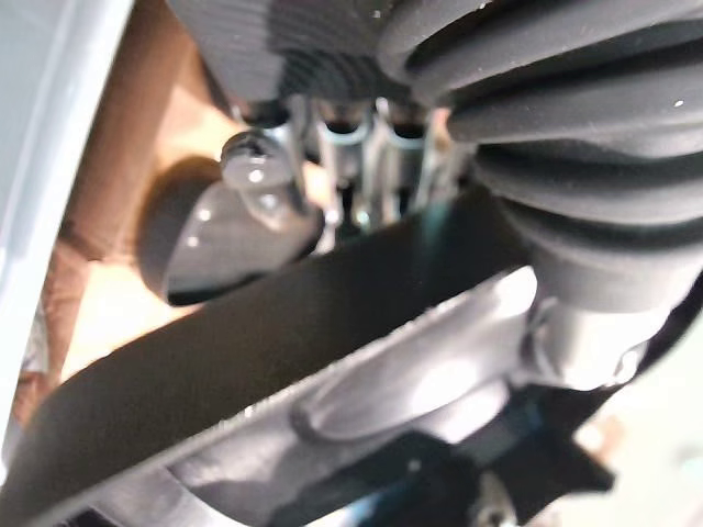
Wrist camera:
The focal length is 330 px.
So how far away from us is the surface at column 230, row 164 in this picture? Depth: 9.5 centimetres.
Between the surface at column 230, row 164 and the surface at column 34, row 447, how far is it? approx 8.6 centimetres
Need to know the nearer one: the surface at column 40, row 390 or the surface at column 649, row 310. The surface at column 649, row 310 is nearer the lens.
Quick one: depth of the surface at column 34, row 447? It's roughly 8.1 centimetres from the lens.
The surface at column 189, row 445 is how far from the camera? 7.7 centimetres from the camera.
